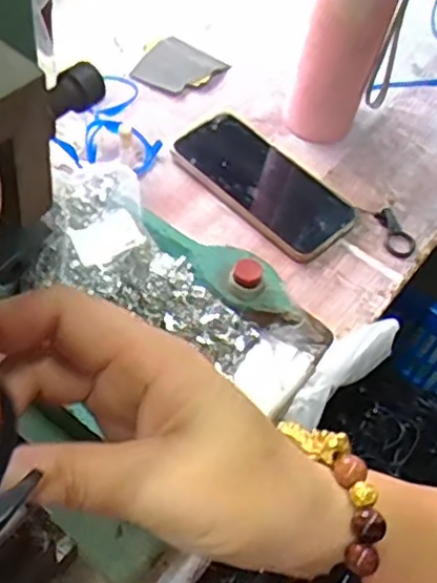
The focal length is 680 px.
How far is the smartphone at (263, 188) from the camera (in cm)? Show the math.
Edges: (191, 129), (334, 243)
Real size across the line of sight: about 15.7 cm
Size in pixels = sqrt((334 - 191)^2 + (243 - 129)^2) = 183 px
Distance = focal length * real size / size in pixels = 680 * 15.7 / 183 = 58.3 cm
